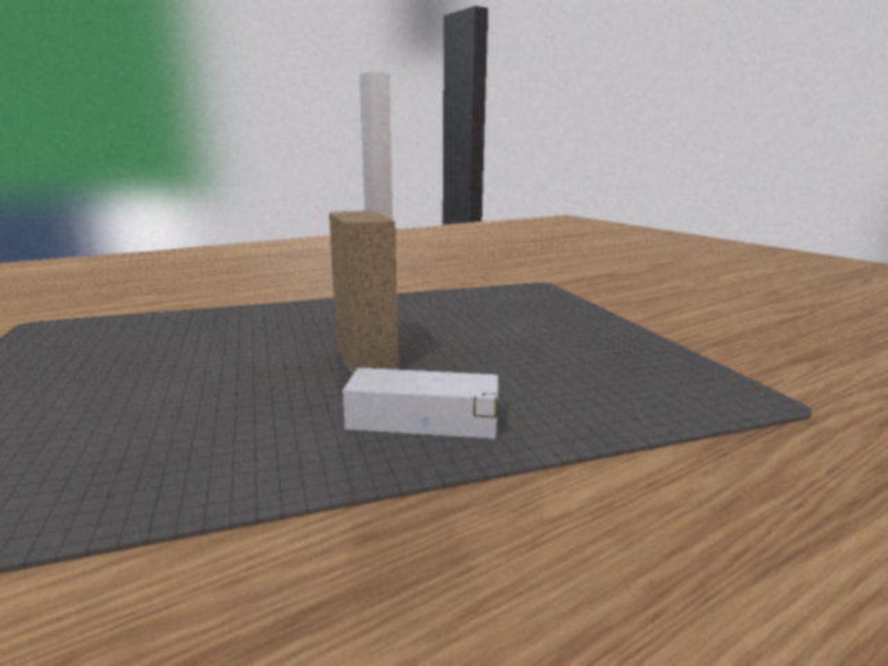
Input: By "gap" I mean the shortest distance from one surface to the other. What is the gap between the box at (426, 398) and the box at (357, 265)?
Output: ~0.04 m
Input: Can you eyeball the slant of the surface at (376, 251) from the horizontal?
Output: ~90°
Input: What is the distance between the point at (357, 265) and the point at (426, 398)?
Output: ~0.11 m
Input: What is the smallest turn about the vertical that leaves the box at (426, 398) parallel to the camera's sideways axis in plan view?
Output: ~6°
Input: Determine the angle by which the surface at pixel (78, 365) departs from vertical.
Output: ~90°
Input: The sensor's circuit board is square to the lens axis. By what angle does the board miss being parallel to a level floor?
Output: ~71°
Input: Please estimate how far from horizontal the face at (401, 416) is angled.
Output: ~90°
